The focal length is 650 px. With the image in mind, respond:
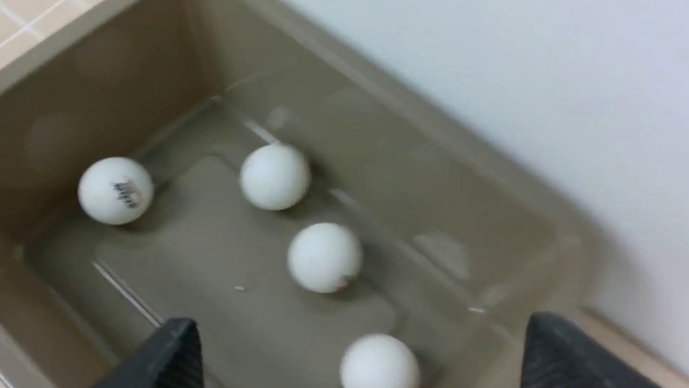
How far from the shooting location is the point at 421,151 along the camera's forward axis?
345 mm

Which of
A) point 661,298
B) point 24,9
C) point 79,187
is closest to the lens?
point 661,298

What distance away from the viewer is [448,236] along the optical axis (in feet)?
1.23

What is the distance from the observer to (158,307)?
0.38m

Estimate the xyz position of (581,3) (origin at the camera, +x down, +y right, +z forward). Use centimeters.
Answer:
(-7.2, 9.0, 24.8)

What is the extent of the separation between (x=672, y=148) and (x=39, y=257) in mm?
346

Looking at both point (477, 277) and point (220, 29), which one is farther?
point (220, 29)

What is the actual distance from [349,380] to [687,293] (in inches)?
7.00

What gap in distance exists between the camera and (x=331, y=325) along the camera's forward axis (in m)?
0.38

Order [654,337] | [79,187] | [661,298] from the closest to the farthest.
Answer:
[661,298], [654,337], [79,187]

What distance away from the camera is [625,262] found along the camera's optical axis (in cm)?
35.0

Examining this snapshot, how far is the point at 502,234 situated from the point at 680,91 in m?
0.12

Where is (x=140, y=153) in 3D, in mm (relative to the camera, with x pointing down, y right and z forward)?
(-26, -134, 430)

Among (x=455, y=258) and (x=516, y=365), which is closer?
(x=516, y=365)

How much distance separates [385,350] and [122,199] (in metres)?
0.17

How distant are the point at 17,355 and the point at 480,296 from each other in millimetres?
241

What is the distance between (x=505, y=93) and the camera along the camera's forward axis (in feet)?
1.03

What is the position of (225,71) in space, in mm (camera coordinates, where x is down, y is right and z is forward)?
(-81, -79, 431)

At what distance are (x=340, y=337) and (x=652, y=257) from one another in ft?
0.56

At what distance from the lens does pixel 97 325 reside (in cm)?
37.5

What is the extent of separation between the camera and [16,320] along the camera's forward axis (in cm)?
30.3

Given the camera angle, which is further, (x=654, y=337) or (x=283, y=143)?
(x=283, y=143)

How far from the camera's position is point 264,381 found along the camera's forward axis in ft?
1.19
